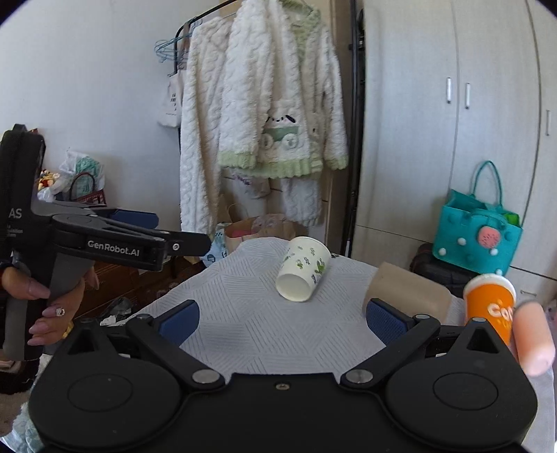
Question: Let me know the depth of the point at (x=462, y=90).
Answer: 24.1 in

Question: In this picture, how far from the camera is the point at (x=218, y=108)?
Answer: 32.5 in

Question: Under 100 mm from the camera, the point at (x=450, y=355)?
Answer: yes

